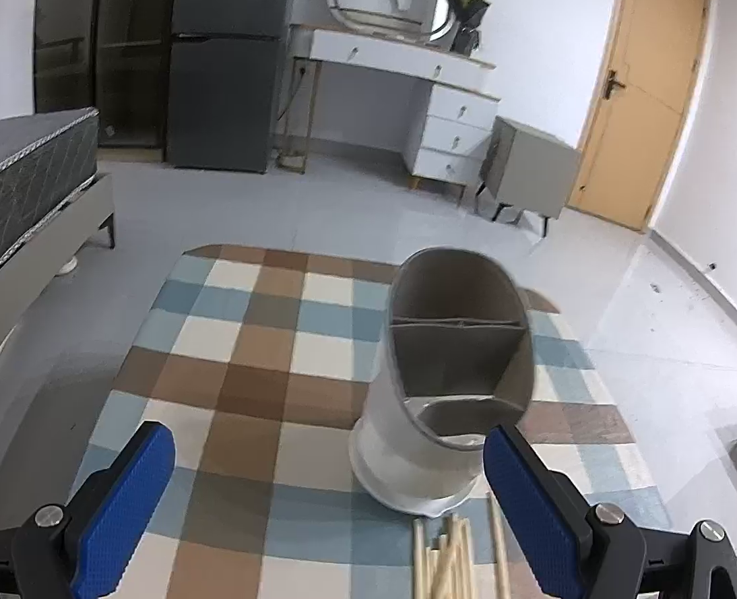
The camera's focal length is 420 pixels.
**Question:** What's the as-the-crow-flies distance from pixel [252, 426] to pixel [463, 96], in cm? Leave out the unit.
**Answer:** 188.2

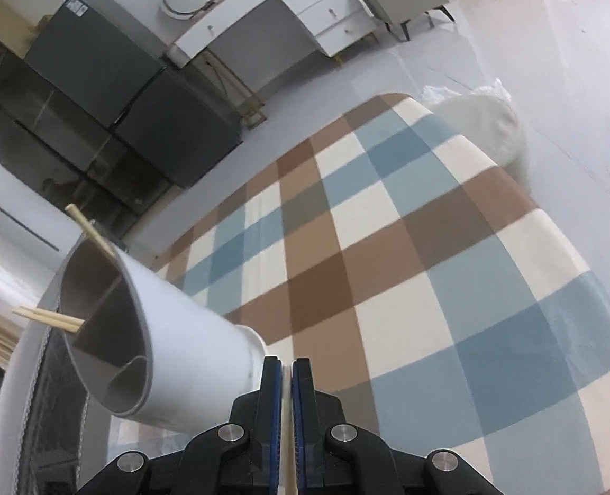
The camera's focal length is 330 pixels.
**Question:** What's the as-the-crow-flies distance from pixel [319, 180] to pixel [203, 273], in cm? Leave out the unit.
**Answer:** 20.4

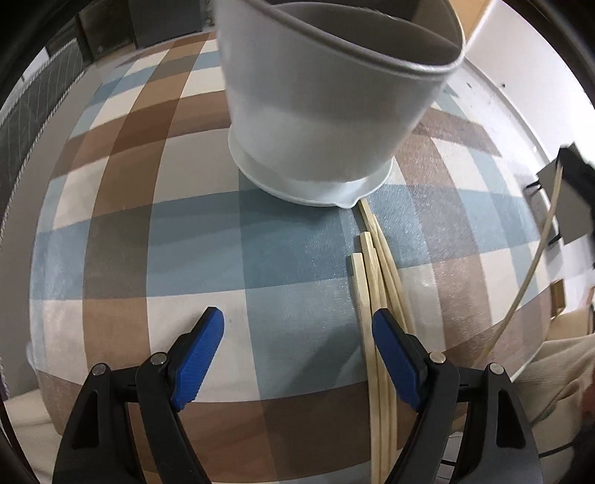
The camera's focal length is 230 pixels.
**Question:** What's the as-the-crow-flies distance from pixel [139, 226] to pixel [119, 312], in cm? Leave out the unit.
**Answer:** 5.9

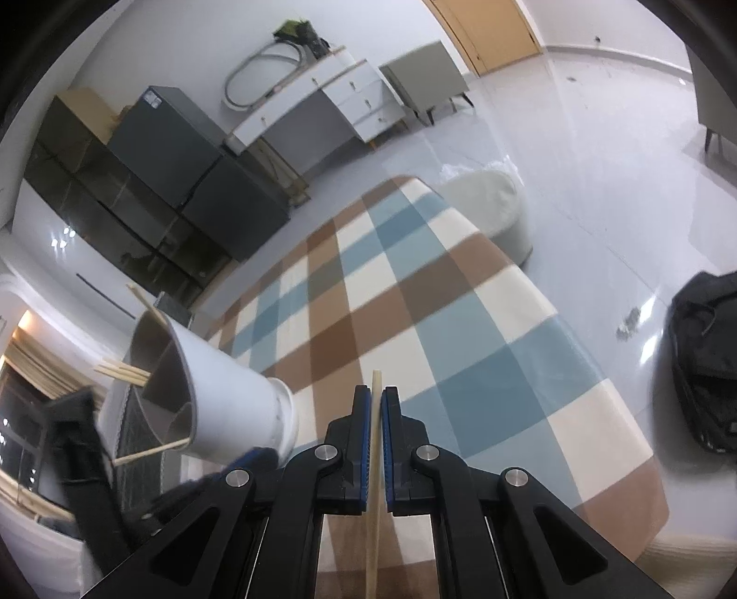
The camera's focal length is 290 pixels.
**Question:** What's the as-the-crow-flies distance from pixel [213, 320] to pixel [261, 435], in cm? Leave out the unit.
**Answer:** 119.5

